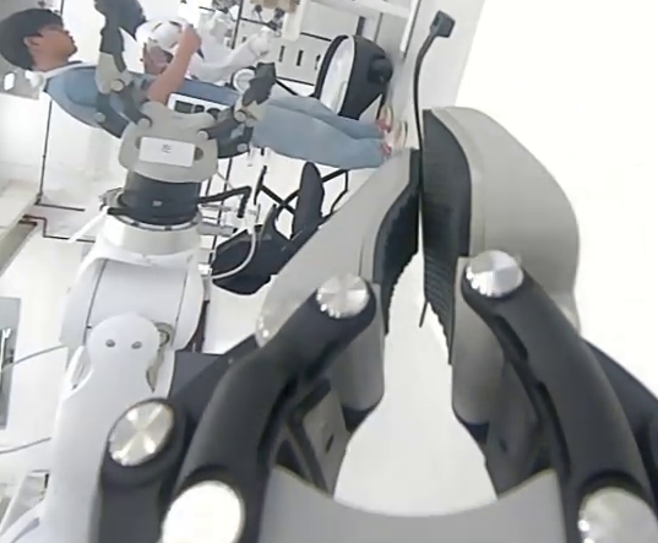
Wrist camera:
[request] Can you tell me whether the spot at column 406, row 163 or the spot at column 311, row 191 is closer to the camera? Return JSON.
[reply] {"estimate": "spot at column 406, row 163"}
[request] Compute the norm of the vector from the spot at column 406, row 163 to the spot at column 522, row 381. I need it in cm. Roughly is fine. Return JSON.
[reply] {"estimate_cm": 6}
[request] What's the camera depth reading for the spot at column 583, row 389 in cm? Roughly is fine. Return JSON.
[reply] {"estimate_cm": 7}
